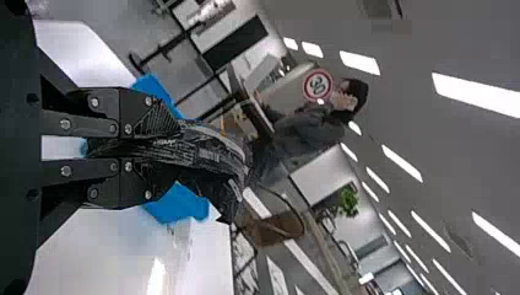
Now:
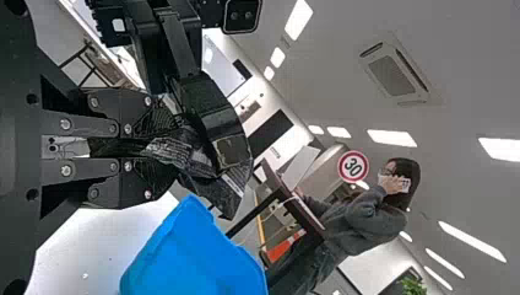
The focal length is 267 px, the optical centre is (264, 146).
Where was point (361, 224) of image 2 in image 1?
[305, 131]
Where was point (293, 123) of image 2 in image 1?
[268, 32]
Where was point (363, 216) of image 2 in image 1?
[309, 125]
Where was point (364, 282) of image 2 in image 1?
[310, 189]
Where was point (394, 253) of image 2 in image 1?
[339, 169]
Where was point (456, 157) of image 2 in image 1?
[410, 89]
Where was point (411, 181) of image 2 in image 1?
[358, 100]
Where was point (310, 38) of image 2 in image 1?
out of view
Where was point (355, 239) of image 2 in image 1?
[298, 143]
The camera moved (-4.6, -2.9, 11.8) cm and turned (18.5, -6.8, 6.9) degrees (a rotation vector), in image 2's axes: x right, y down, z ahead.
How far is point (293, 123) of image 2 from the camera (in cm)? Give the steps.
Same point in image 1: (268, 32)
Lens distortion: small
Corrected for the turn = (268, 32) rotated by (-18.5, 6.8, -6.9) degrees = (291, 122)
Disparity in x = 291 - 293 = -2 px, too small to triangulate
Depth ~ 730.3 cm
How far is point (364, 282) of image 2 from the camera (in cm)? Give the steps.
Same point in image 1: (310, 189)
Lens distortion: small
Corrected for the turn = (310, 189) rotated by (-18.5, 6.8, -6.9) degrees = (362, 280)
Disparity in x = 362 - 364 = -2 px, too small to triangulate
Depth ~ 738.8 cm
